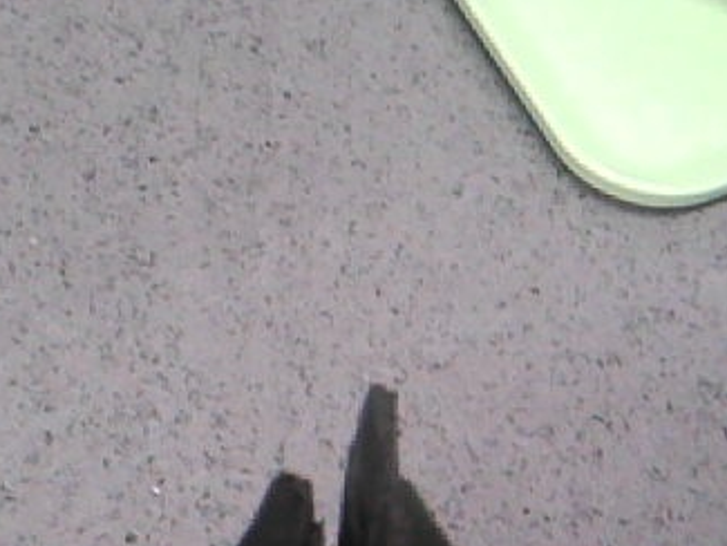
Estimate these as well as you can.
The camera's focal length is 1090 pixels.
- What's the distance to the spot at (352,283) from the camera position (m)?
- 0.315 m.
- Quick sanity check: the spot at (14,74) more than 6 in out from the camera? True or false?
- True.
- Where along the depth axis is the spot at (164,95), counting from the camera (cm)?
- 35.0 cm.
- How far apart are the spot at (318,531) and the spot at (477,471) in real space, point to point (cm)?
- 17.4 cm.
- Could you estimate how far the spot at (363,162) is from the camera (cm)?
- 33.9 cm.
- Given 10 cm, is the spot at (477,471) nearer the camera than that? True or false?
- False.
